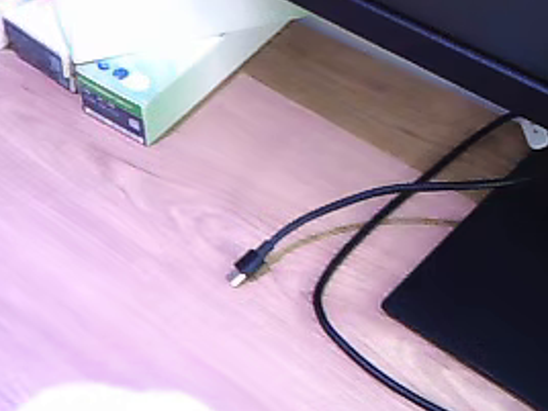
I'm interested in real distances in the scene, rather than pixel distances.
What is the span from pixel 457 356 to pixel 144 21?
0.785 feet

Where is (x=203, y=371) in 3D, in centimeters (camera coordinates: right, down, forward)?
(-3.2, 7.5, 41.6)

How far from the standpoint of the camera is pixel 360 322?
43.9 centimetres

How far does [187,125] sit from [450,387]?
211 millimetres

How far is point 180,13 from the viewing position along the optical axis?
51.1 centimetres

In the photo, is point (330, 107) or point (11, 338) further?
point (330, 107)

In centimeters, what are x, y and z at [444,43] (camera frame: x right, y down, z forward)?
(6.6, -6.3, 38.5)

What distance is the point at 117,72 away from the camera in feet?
1.66

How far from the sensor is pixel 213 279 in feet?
1.49

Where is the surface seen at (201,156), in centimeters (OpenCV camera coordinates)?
(-4.0, -2.7, 51.2)

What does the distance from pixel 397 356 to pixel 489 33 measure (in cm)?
14.6

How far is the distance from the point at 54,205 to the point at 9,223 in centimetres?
2.6

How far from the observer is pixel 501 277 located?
453 mm

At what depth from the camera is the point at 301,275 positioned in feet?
1.50

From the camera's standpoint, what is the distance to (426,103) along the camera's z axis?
0.55 m

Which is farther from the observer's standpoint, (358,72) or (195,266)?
(358,72)

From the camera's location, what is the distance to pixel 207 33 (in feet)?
1.72

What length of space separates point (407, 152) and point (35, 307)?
0.22 m

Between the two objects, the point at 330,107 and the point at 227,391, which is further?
the point at 330,107

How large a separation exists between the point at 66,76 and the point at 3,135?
5.0cm

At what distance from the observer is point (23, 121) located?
525mm
